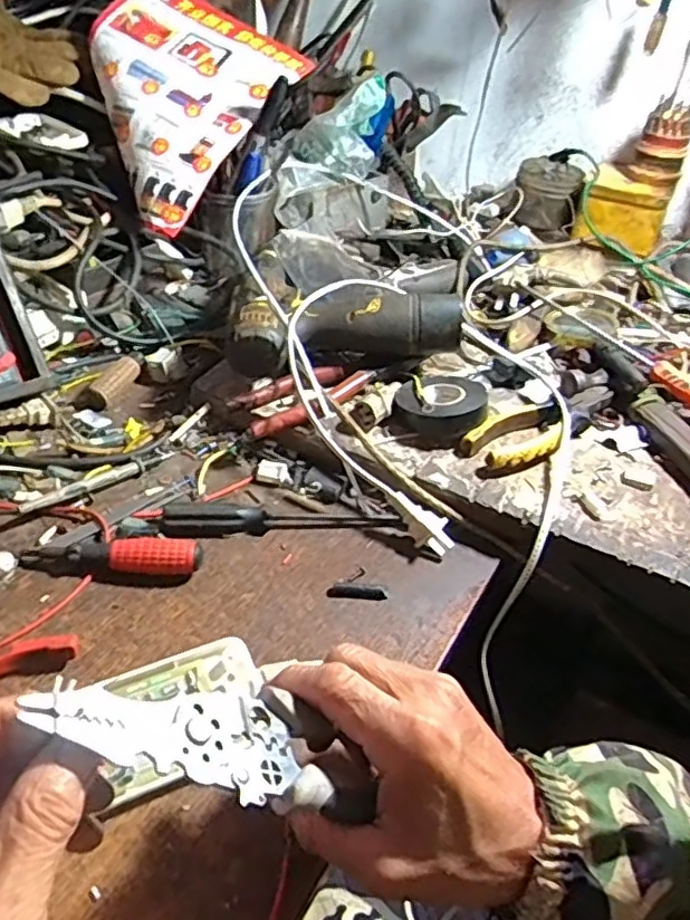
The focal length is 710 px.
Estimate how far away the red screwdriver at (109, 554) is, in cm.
45.9
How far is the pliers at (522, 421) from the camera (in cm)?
57.6
